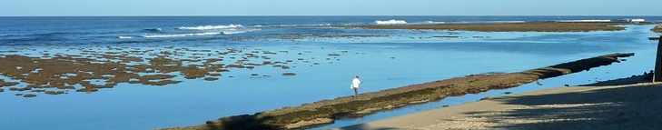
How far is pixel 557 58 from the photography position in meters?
42.5

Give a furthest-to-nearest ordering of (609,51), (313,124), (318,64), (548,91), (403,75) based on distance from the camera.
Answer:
1. (609,51)
2. (318,64)
3. (403,75)
4. (548,91)
5. (313,124)

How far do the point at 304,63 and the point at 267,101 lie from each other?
52.9 feet

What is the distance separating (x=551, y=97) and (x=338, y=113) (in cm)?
589

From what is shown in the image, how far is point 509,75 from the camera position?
29433 mm

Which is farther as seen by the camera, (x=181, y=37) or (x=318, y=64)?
(x=181, y=37)

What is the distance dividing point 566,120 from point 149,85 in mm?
16586

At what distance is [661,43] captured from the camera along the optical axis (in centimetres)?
2384

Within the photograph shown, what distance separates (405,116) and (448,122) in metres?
1.71

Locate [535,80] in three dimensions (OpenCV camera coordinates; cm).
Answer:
(752, 57, 2868)

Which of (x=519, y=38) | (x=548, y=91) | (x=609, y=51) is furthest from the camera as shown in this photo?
(x=519, y=38)

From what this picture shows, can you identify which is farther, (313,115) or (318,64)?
(318,64)

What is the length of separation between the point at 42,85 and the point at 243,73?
8601 mm

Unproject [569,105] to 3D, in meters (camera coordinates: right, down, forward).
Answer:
(5.55, 0.93, 18.13)

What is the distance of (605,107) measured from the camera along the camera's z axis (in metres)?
17.0

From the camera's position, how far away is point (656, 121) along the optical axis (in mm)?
13925

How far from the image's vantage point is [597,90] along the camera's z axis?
71.2ft

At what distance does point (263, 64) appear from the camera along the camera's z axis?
3753 cm

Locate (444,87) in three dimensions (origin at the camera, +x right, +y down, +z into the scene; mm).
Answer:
(3616, 724, 24766)

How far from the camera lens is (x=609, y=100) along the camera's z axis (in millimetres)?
18468

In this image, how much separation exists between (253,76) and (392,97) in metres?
10.1

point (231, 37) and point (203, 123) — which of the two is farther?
point (231, 37)

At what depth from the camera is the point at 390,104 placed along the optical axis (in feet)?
68.9
